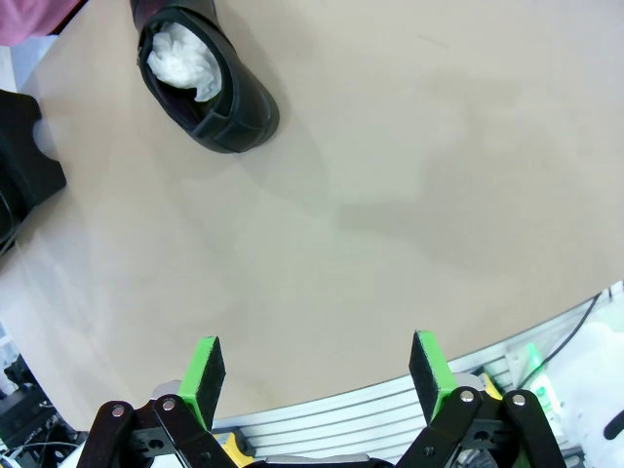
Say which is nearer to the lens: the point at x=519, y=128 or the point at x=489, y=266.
The point at x=519, y=128.
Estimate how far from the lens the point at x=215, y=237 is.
About 36.6 cm.
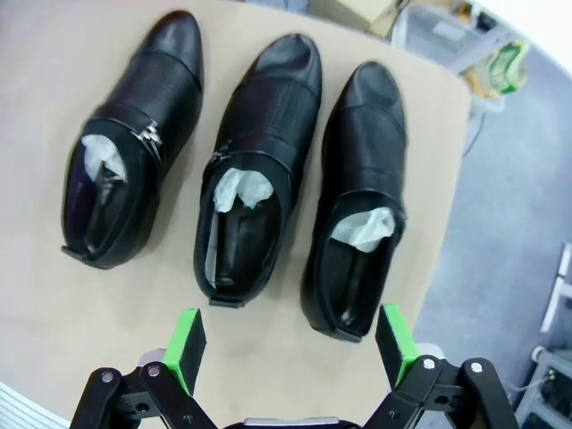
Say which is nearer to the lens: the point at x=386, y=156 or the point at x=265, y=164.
The point at x=265, y=164.
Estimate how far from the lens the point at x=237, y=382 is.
About 33.9 cm.
